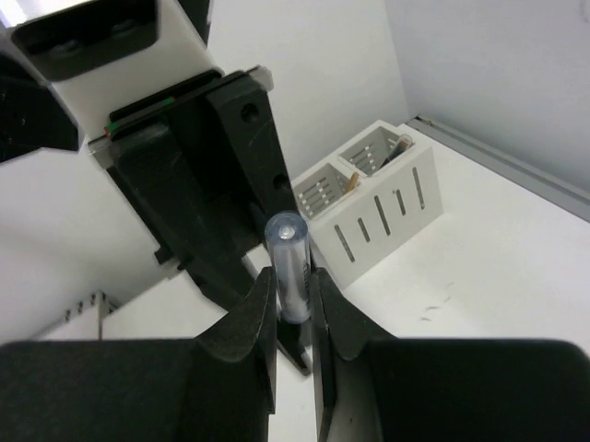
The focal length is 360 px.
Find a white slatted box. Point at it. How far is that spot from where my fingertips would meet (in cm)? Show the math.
Where the fingertips would meet: at (295, 278), depth ≈ 14.9 cm
White slatted box: at (359, 226), depth ≈ 46.3 cm
Forward = object depth − fingertip depth = 46.3 − 14.9 = 31.4 cm
Right of the fingertips ≈ 7.7 cm
Down from the fingertips ≈ -2.1 cm
Distance = √(forward² + right² + down²) = √(31.4² + 7.7² + (-2.1)²) = 32.4 cm
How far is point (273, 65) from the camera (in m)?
0.659
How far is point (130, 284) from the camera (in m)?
0.781
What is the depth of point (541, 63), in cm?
45.9
